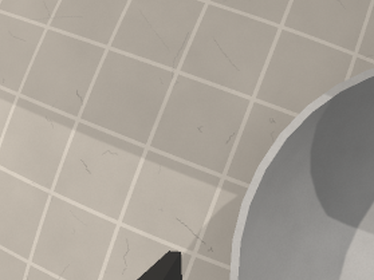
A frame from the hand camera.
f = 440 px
Checking the surface at (334, 163) against the surface at (107, 57), the one with less depth is the surface at (334, 163).
The z-distance from the camera to the surface at (334, 63) is 198 mm.
Relative to the camera, the surface at (296, 32) sits at a depth of 202 mm.
The vector from the surface at (107, 57) to the surface at (296, 32) has a length of 94 mm.
The real-world distance between the surface at (246, 157) and the surface at (334, 63) is approximately 62 mm.
The estimated depth of the surface at (246, 157) from the camera is 200 mm.
